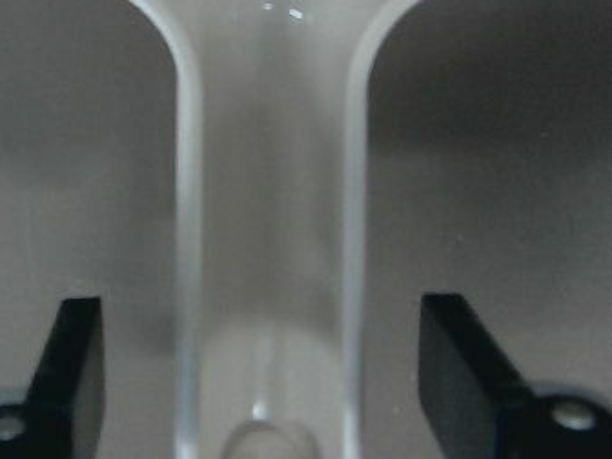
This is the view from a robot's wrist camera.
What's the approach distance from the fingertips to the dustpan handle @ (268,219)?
0.009 meters
